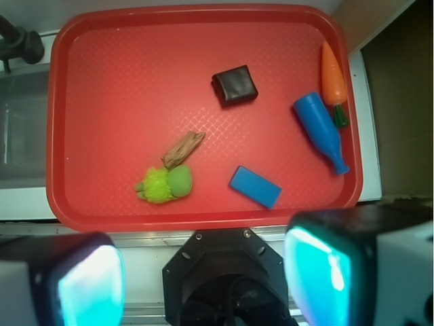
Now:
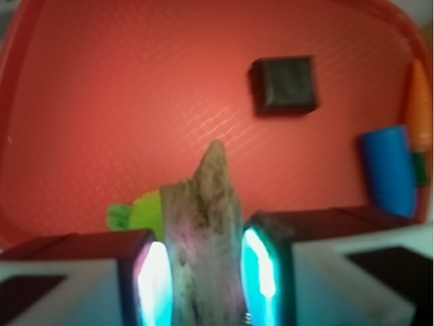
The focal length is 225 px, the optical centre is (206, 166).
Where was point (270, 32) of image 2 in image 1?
[219, 54]
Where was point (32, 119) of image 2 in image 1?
[81, 142]
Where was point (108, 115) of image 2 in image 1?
[130, 129]
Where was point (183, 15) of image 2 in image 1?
[162, 57]
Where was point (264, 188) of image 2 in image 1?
[237, 152]
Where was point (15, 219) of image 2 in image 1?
[81, 208]
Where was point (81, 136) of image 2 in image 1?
[116, 146]
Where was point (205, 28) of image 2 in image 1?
[178, 62]
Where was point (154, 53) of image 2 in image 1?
[150, 85]
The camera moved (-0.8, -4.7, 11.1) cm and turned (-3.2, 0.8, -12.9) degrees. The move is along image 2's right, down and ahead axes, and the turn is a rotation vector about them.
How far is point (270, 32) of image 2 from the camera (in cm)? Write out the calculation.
Same point in image 1: (219, 54)
Lens distortion: too large to triangulate
Depth ≈ 20.6 cm
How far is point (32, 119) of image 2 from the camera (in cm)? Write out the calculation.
Same point in image 1: (81, 142)
Lens distortion: too large to triangulate
Depth ≈ 19.4 cm
